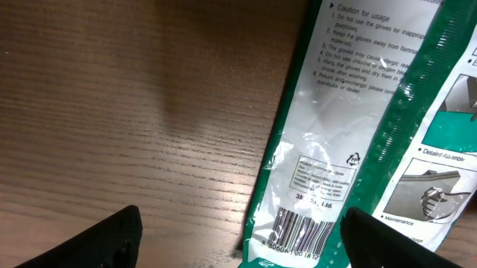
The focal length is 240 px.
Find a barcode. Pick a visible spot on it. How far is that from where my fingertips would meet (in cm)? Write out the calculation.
Where the fingertips would meet: at (237, 220), depth: about 9.5 cm
Barcode: at (300, 234), depth: about 15.2 cm
Forward = object depth - fingertip depth = 15.2 - 9.5 = 5.7 cm
Right of the fingertips: about 3.9 cm
Down from the fingertips: about 3.0 cm
Straight-line distance = sqrt(forward^2 + right^2 + down^2) = sqrt(5.7^2 + 3.9^2 + 3.0^2) = 7.5 cm
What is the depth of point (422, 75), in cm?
12.0
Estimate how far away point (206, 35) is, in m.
0.125
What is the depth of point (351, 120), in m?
0.129
